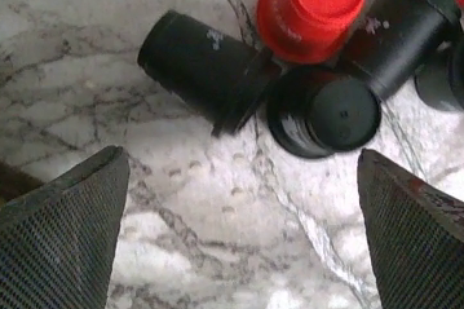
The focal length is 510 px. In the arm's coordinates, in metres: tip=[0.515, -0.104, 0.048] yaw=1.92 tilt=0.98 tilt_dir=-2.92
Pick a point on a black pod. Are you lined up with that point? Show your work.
Black pod: pixel (219, 75)
Going straight down, the gripper lands at: (208, 155)
Error right in the picture ≈ -0.001 m
Error up in the picture ≈ 0.027 m
Picture right, in the arm's axes = (cos(yaw), sin(yaw)) = (cos(1.92), sin(1.92)) = (-0.342, 0.940)
Picture up, in the arm's axes = (-sin(yaw), cos(yaw)) = (-0.940, -0.342)
Move = error right × picture right + error up × picture up = -0.001 × (-0.342, 0.940) + 0.027 × (-0.940, -0.342) = (-0.025, -0.010) m
Target = tip + move = (0.515, -0.104) + (-0.025, -0.010) = (0.490, -0.114) m
Length of the move = √((-0.025)² + (-0.010)²) = 0.027 m
Lined up (within 0.02 m)? 0.027 ≥ 0.02, so no
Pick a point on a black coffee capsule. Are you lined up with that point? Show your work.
Black coffee capsule: pixel (322, 111)
Going straight down, the gripper lands at: (208, 155)
Error right in the picture ≈ 0.031 m
Error up in the picture ≈ 0.015 m
Picture right, in the arm's axes = (cos(yaw), sin(yaw)) = (cos(1.92), sin(1.92)) = (-0.342, 0.940)
Picture up, in the arm's axes = (-sin(yaw), cos(yaw)) = (-0.940, -0.342)
Move = error right × picture right + error up × picture up = 0.031 × (-0.342, 0.940) + 0.015 × (-0.940, -0.342) = (-0.025, 0.024) m
Target = tip + move = (0.515, -0.104) + (-0.025, 0.024) = (0.490, -0.080) m
Length of the move = √((-0.025)² + 0.024²) = 0.035 m
Lined up (within 0.02 m)? 0.035 ≥ 0.02, so no
